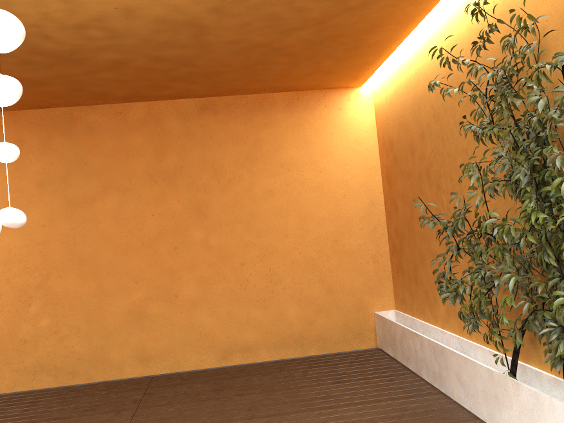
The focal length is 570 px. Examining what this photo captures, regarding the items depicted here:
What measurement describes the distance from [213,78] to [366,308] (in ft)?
9.99

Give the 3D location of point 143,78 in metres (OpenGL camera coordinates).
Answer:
(-1.33, 1.27, -5.46)

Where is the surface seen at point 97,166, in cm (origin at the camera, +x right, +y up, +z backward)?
(-202, 49, -627)

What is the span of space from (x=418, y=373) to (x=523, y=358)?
1.51 meters

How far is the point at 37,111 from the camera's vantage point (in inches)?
245

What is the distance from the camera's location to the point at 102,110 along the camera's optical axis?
630 cm

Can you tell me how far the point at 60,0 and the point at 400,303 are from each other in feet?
14.7

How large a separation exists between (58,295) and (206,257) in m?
1.63

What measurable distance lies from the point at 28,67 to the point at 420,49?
3388 mm

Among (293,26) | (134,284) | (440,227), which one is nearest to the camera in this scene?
(293,26)

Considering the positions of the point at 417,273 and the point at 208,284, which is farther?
the point at 208,284

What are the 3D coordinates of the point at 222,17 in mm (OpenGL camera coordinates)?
(-432, 1408, -4141)

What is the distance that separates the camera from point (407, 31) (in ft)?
15.8

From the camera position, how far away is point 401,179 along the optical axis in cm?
589

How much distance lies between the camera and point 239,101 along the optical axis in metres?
6.47

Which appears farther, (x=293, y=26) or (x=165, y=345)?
(x=165, y=345)

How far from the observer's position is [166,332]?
6265mm

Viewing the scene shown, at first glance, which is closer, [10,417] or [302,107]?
[10,417]

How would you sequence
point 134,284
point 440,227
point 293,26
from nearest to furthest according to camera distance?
point 293,26 < point 440,227 < point 134,284

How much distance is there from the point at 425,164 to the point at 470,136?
0.99 metres

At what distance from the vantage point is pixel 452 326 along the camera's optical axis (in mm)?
4890

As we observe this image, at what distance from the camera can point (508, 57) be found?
3.57 meters

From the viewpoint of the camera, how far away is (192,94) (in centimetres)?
623
